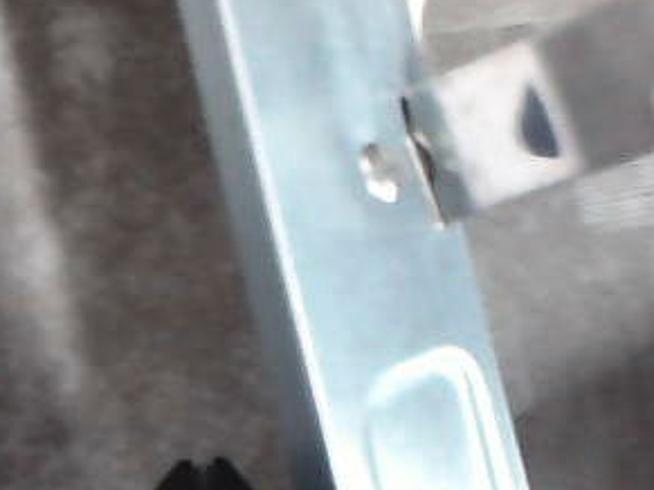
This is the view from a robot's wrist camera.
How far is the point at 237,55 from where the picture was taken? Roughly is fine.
0.09 m
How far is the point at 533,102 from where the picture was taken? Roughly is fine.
0.11 m
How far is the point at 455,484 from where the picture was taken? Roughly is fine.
0.11 m
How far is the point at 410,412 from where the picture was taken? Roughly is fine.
0.10 m
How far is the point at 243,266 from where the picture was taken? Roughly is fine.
0.10 m
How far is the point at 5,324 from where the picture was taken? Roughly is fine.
0.12 m
